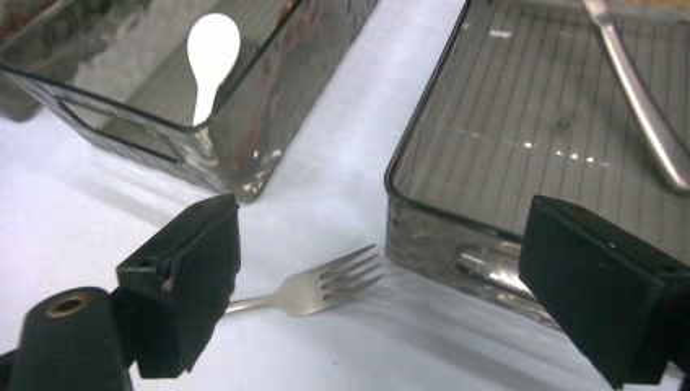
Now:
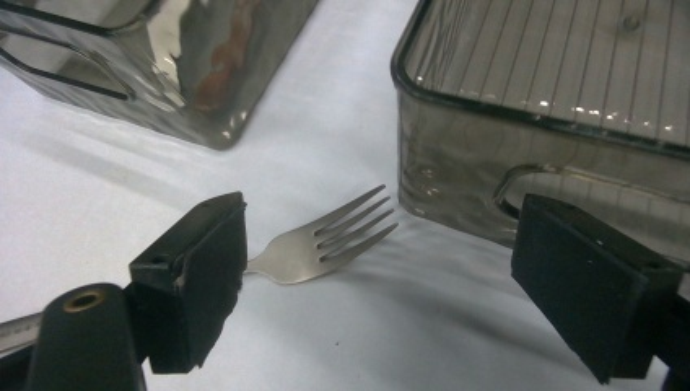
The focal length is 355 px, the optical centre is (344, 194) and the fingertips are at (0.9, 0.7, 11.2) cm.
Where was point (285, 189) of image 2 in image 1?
[297, 238]
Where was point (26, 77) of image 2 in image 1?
[86, 133]
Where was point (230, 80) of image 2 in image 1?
[256, 148]
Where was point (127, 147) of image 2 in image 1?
[165, 195]
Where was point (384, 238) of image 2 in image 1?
[374, 283]
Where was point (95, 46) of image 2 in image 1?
[166, 131]
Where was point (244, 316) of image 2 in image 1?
[263, 339]
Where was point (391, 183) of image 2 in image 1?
[380, 240]
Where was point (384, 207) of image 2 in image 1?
[375, 260]
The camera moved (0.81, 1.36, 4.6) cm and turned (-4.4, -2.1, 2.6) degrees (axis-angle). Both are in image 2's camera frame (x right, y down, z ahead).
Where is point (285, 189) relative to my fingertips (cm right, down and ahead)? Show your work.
Same point in image 1: (297, 238)
Lens distortion: small
Without the rotation = (297, 238) rotated by (4.4, 2.1, -2.6) degrees = (312, 212)
Shift in x = 312 - 285 = 27 px
Pixels from centre = 312 - 344 = -32 px
Depth = (focal length * move right - pixels from centre * move ahead) / shift = (355 * 0.81 - (-32) * 4.6) / 27 = (287.55 - (-147.2)) / 27 = 434.75 / 27 = 16.1 cm
Right of the camera = (x - centre x) * depth / focal length = (285 - 344) * 16.1 / 355 = -2.7 cm
Down from the camera = (y - centre y) * depth / focal length = (189 - 194) * 16.1 / 355 = -0.2 cm
From the fingertips = (right, down, depth) - fingertips = (-2.7, -0.2, 16.1) - (0.9, 0.7, 11.2) = (-3.6, -0.9, 4.9) cm
Between the fingers? no
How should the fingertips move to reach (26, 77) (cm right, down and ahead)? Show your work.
Same point in image 1: (86, 133)
Lens distortion: small
Without the rotation = (86, 133) rotated by (4.4, 2.1, -2.6) degrees = (99, 118)
Shift in x = 99 - 26 = 73 px
Pixels from centre = 99 - 344 = -245 px
Depth = (focal length * move right - pixels from centre * move ahead) / shift = (355 * 0.81 - (-245) * 4.6) / 73 = (287.55 - (-1127)) / 73 = 1414.55 / 73 = 19.4 cm
Right of the camera ~ -17.5 cm
Down from the camera ~ -6.5 cm
From the fingertips = (right, down, depth) - fingertips = (-17.5, -6.5, 19.4) - (0.9, 0.7, 11.2) = (-18.4, -7.2, 8.2) cm
Between the fingers? no
